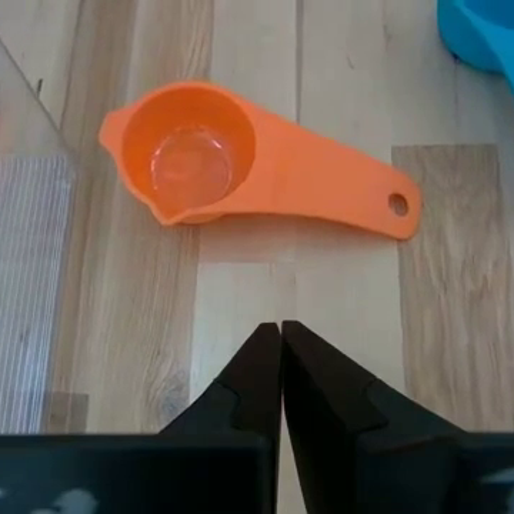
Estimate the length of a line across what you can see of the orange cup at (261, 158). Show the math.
Real size ≈ 11.7 cm
Edge pixels: (108, 149), (390, 166)
Apparent size = √((390 - 108)² + (166 - 149)²) = 283 px
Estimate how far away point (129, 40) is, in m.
0.245
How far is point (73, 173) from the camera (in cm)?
22.6
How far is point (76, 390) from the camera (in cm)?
19.6
